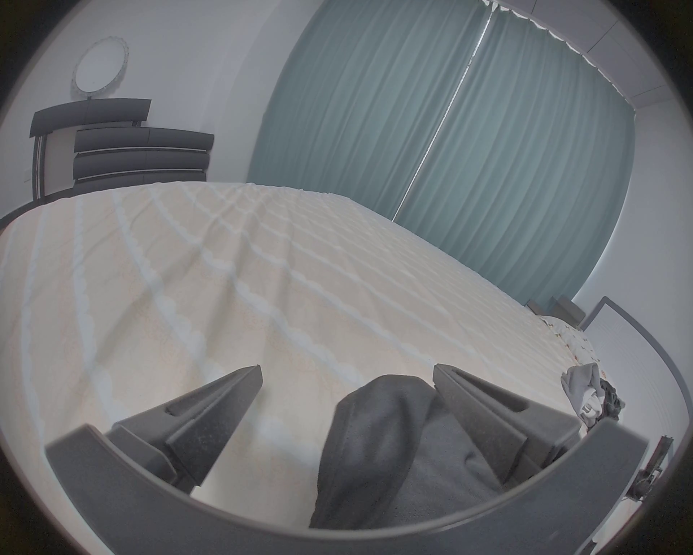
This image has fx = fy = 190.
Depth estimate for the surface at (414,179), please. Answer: Close to 48.3 inches.
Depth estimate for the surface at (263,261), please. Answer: Close to 9.1 inches.
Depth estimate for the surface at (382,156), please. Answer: Close to 49.3 inches.
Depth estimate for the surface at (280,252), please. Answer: Close to 10.6 inches.
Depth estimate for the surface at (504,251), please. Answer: Close to 44.3 inches.
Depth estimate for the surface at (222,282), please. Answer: Close to 6.7 inches.
